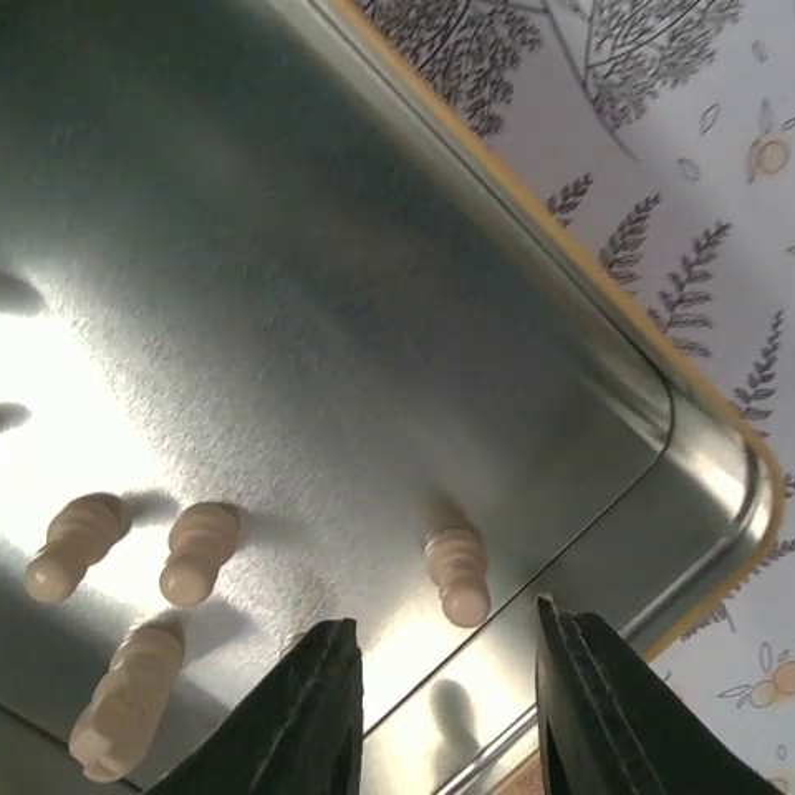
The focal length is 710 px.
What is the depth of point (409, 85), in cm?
15.1
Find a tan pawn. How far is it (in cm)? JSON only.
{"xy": [88, 525], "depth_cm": 16.4}
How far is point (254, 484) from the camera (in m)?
0.175
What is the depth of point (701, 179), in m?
0.171
